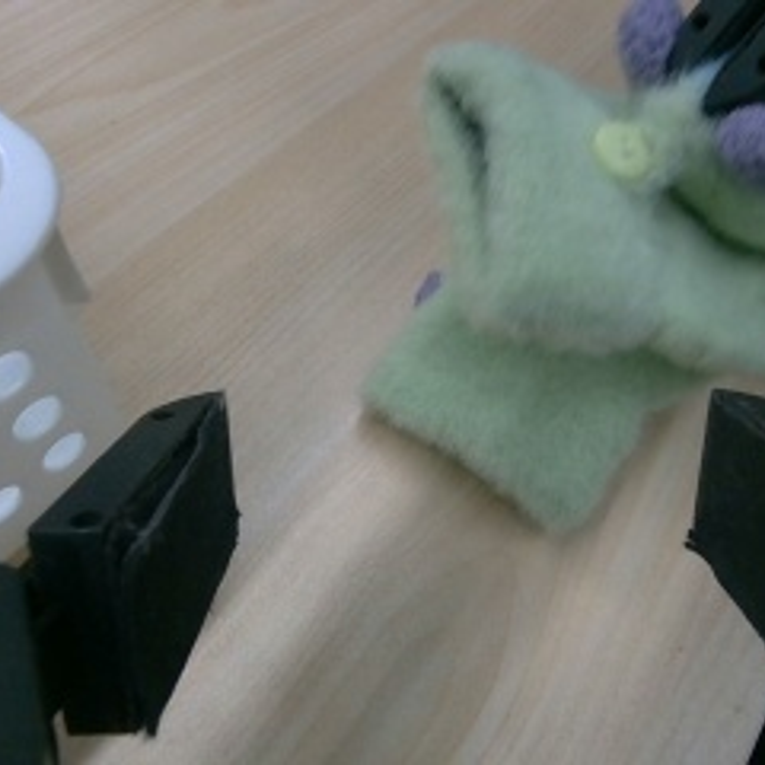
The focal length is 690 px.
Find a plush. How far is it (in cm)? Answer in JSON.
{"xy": [635, 266], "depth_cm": 12.0}
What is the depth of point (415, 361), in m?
0.163
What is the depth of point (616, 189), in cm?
12.1
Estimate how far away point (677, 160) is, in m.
0.123
